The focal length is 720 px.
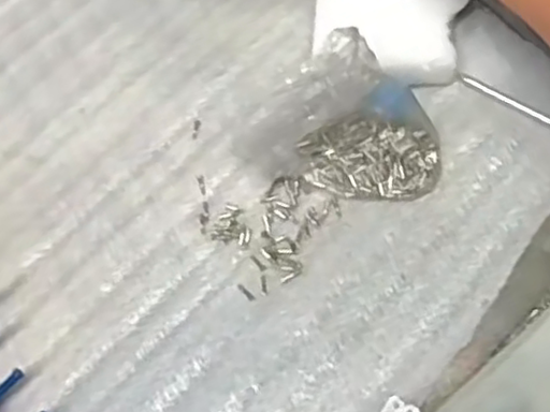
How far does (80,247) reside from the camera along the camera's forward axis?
1.303 ft

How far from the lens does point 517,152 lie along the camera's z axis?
1.234 ft

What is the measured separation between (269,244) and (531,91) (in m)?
0.171

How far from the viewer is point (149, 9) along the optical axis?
0.442 meters

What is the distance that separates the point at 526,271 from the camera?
358mm

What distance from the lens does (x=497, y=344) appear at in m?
0.351

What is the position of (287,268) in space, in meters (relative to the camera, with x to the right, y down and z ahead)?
(0.007, 0.031, 0.379)

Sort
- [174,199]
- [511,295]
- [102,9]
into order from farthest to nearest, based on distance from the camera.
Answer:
[102,9] → [174,199] → [511,295]

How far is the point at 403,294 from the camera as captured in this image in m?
0.365

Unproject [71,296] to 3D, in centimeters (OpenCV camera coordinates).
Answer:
(-10.2, 4.5, 38.8)

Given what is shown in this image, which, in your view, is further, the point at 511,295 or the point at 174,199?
the point at 174,199

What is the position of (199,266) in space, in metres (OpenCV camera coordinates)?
(-0.038, 0.030, 0.385)

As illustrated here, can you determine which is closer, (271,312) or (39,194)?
(271,312)

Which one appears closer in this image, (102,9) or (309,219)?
(309,219)

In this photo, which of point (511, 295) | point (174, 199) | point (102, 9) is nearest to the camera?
point (511, 295)

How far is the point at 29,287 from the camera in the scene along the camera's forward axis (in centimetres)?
39.1

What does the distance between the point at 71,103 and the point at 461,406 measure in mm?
267

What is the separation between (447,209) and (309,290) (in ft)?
0.271

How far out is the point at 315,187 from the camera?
0.389m

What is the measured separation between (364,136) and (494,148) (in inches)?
2.77

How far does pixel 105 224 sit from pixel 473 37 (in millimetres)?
232

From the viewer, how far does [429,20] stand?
386 millimetres

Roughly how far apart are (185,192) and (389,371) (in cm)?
14.2
